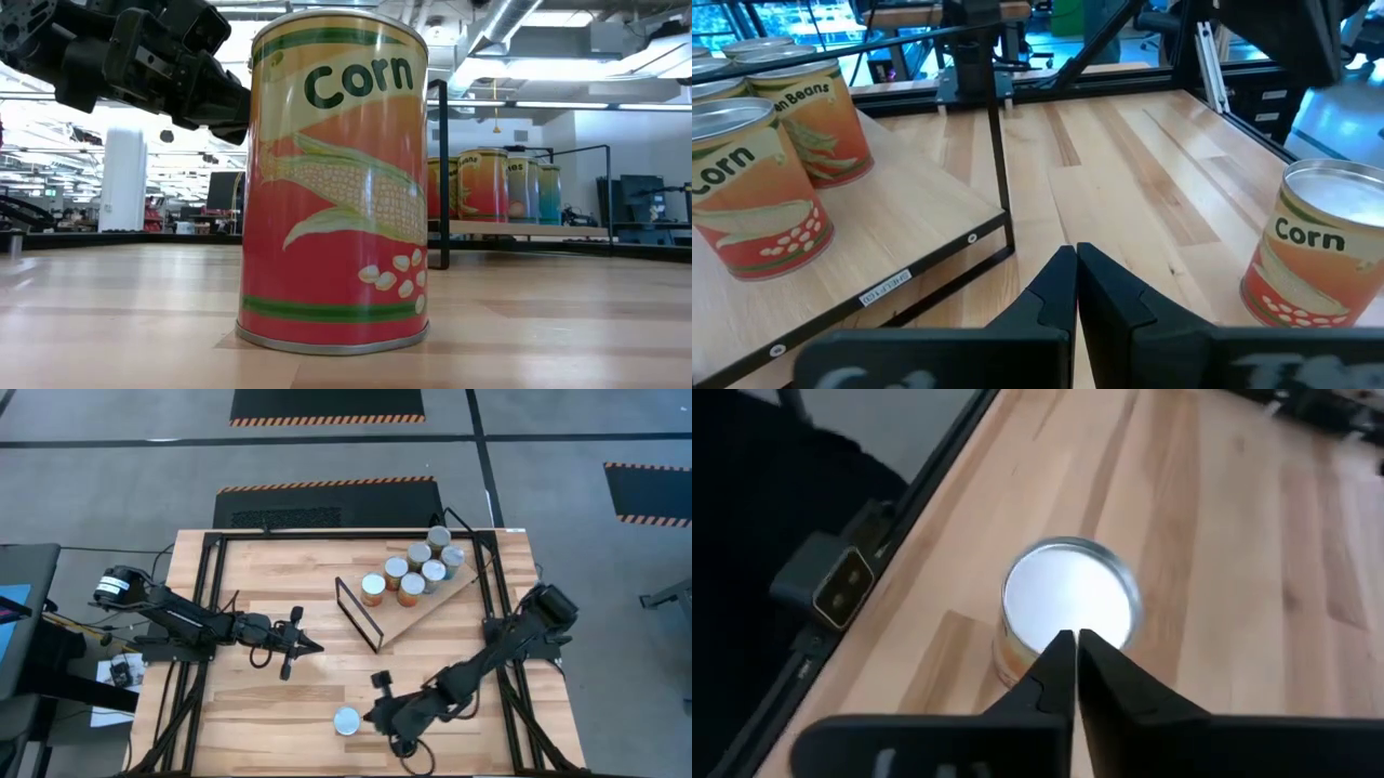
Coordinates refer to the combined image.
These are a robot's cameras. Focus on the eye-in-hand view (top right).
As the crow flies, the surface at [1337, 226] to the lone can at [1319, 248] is 17 mm.
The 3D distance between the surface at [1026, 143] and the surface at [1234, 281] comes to 293 mm.
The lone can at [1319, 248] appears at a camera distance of 187 mm.
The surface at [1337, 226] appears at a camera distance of 177 mm.
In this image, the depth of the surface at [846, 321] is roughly 251 mm.
